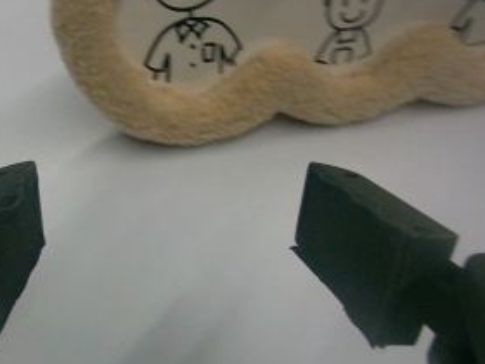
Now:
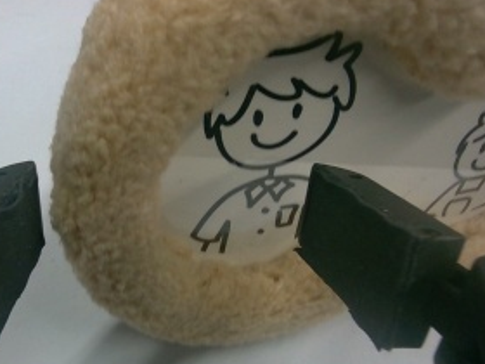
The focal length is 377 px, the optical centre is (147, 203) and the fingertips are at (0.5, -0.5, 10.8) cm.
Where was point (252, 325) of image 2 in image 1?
[201, 140]
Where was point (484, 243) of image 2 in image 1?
[363, 79]
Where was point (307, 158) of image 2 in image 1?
[215, 4]
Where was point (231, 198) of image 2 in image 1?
[166, 34]
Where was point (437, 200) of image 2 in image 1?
[323, 47]
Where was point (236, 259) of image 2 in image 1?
[180, 87]
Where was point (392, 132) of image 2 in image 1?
out of view
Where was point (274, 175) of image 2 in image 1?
[193, 17]
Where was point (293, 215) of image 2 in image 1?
[214, 53]
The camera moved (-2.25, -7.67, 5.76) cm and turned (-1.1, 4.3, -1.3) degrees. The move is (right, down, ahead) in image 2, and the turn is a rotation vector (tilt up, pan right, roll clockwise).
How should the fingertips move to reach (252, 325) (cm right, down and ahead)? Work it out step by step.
Match in image 1: (201, 140)
Lens distortion: small
Corrected for the turn = (201, 140) rotated by (1.1, -4.3, 1.3) degrees = (174, 134)
Parallax in y = 134 - 325 = -191 px
Pixels from centre = 134 - 203 = -69 px
Depth = (focal length × move down - pixels from centre × move ahead) / parallax = (377 × (-7.67) - (-69) × 5.76) / (-191) = (-2891.59 - (-397.44)) / (-191) = -2494.15 / (-191) = 13.1 cm
Right of the camera = (x - centre x) × depth / focal length = (252 - 147) × 13.1 / 377 = 3.6 cm
Down from the camera = (y - centre y) × depth / focal length = (325 - 203) × 13.1 / 377 = 4.2 cm
From the fingertips = (right, down, depth) - fingertips = (3.6, 4.2, 13.1) - (0.5, -0.5, 10.8) = (3.1, 4.7, 2.3) cm
Between the fingers? no
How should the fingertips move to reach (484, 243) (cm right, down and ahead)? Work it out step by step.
Match in image 1: (363, 79)
Lens distortion: small
Corrected for the turn = (363, 79) rotated by (1.1, -4.3, 1.3) degrees = (331, 80)
Parallax in y = 80 - 243 = -163 px
Pixels from centre = 80 - 203 = -123 px
Depth = (focal length × move down - pixels from centre × move ahead) / parallax = (377 × (-7.67) - (-123) × 5.76) / (-163) = (-2891.59 - (-708.48)) / (-163) = -2183.11 / (-163) = 13.4 cm
Right of the camera = (x - centre x) × depth / focal length = (484 - 147) × 13.4 / 377 = 12.0 cm
Down from the camera = (y - centre y) × depth / focal length = (243 - 203) × 13.4 / 377 = 1.4 cm
From the fingertips = (right, down, depth) - fingertips = (12.0, 1.4, 13.4) - (0.5, -0.5, 10.8) = (11.5, 1.9, 2.6) cm
Between the fingers? no
